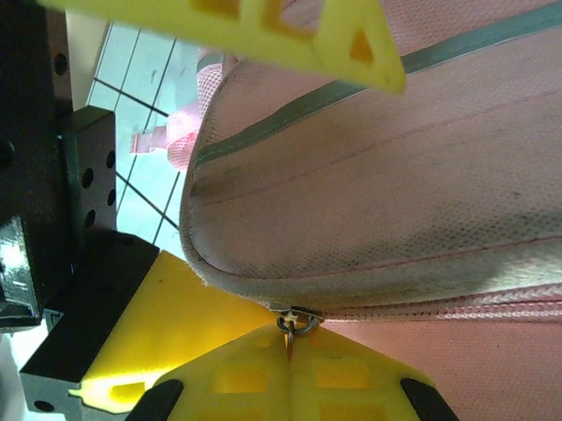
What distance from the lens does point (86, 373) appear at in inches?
3.88

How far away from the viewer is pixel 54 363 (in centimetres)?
9.9

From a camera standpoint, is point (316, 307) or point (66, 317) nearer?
point (316, 307)

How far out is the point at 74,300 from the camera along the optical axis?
0.381 ft

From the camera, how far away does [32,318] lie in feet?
0.376

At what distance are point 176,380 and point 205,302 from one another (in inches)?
2.51

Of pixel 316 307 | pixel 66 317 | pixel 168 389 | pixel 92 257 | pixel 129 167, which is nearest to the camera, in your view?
pixel 168 389

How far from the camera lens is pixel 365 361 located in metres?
0.069

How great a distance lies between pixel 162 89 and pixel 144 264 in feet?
1.102

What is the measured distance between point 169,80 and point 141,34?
0.387 feet

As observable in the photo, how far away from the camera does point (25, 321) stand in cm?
11.5

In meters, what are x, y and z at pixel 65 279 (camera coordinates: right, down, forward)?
(-0.075, 0.023, 0.120)

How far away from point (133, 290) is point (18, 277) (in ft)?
0.113

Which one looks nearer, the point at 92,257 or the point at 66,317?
the point at 66,317

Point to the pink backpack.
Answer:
(395,175)

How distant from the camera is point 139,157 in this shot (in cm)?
43.1

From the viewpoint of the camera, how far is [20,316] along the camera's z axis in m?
0.114

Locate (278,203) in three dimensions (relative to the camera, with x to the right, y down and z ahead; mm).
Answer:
(-1, -3, 103)
